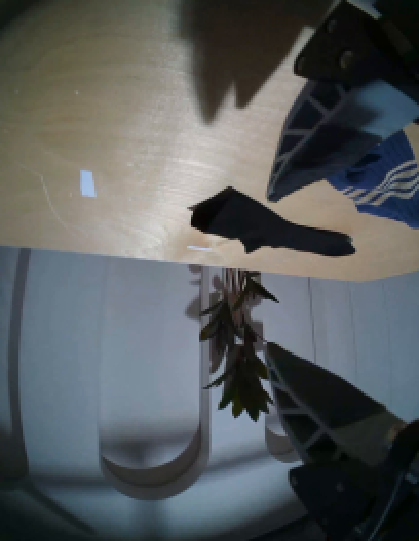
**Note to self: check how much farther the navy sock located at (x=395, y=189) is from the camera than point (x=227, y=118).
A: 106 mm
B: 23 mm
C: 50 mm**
C

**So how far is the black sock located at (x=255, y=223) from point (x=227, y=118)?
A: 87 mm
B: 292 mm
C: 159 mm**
C

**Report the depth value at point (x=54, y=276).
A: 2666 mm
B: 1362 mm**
B

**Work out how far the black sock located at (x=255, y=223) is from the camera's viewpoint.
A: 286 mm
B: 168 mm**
A

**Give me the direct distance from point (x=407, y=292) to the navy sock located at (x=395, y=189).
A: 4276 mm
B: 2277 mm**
B

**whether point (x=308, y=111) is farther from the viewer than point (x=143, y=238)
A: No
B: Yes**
A

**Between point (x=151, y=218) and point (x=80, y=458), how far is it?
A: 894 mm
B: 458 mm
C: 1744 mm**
C

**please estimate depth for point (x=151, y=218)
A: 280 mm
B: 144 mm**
A

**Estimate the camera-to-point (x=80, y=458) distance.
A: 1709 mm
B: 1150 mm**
B

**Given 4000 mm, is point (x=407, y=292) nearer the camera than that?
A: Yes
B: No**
A

